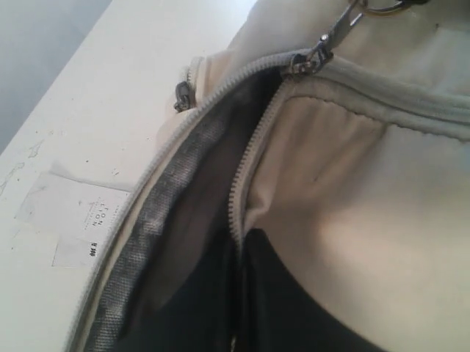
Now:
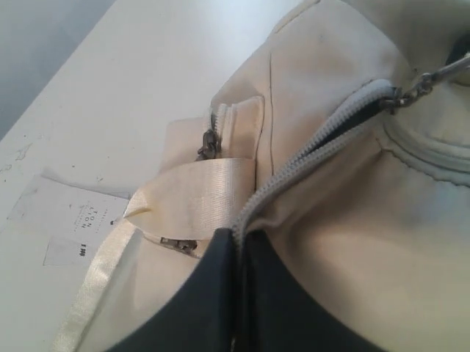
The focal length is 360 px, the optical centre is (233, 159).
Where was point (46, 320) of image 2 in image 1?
[55, 326]
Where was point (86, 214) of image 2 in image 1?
[96, 211]
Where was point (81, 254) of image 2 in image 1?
[92, 254]
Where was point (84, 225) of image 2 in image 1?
[94, 223]
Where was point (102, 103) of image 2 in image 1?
[113, 94]
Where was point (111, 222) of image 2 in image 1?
hidden
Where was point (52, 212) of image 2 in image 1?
[61, 210]
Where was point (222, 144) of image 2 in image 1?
moved
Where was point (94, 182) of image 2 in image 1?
[104, 177]
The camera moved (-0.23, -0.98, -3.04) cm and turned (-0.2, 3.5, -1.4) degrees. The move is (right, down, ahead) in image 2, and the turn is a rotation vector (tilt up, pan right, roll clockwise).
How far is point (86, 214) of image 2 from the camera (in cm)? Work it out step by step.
In image 1: (96, 211)
Lens distortion: small
Without the rotation = (96, 211) rotated by (0.2, -3.5, 1.4) degrees = (69, 207)
Disparity in x = 69 - 86 = -17 px
Pixels from centre = 69 - 233 = -164 px
Depth = (focal length * move right - pixels from centre * move ahead) / disparity = (360 * (-0.23) - (-164) * (-3.04)) / (-17) = (-82.8 - 498.56) / (-17) = -581.36 / (-17) = 34.2 cm
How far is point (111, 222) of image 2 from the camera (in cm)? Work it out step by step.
In image 1: hidden, so can't triangulate
Estimated depth ≈ 32.9 cm
